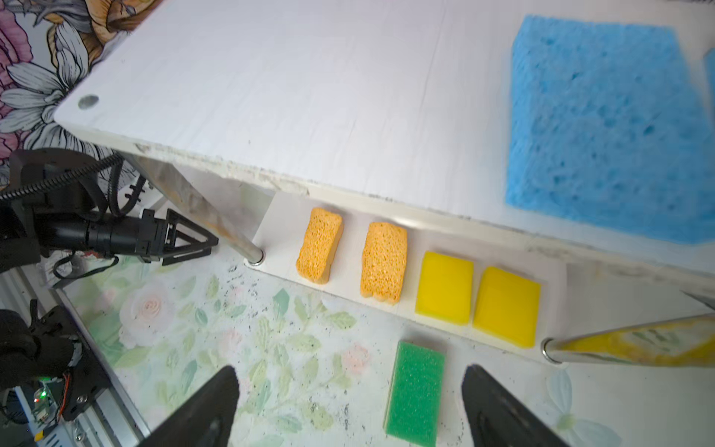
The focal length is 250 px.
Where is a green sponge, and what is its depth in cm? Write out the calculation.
Pixel: (413, 405)
Edge pixels: (391, 390), (440, 398)
Size in pixels = √((440 - 391)² + (398 - 390)²) = 50 px
Real size ≈ 6.8 cm
Distance = focal length × real size / size in pixels = 250 × 6.8 / 50 = 34.0 cm
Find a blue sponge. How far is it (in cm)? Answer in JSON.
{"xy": [612, 152], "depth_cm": 10.9}
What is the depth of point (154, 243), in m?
0.357
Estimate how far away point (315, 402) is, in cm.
39.3
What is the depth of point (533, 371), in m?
0.391
